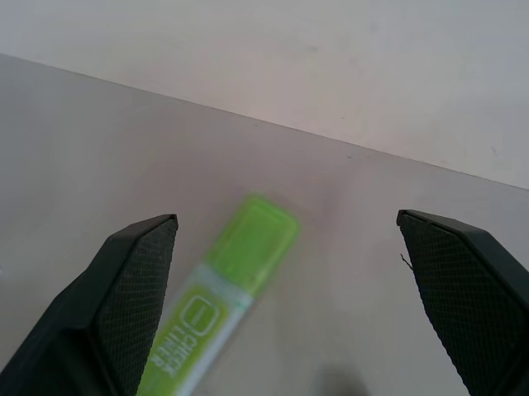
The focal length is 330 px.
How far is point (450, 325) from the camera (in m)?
0.07
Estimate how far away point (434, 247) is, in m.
0.08
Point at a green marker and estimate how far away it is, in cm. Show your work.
Pixel: (221, 289)
Edges: (184, 285), (238, 322)
Span in the image = √((238 - 184)² + (322 - 285)²) = 65 px
Actual span ≈ 2.9 cm
Depth = focal length × actual span / span in the image = 330 × 2.9 / 65 = 14.7 cm
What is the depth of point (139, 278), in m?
0.07
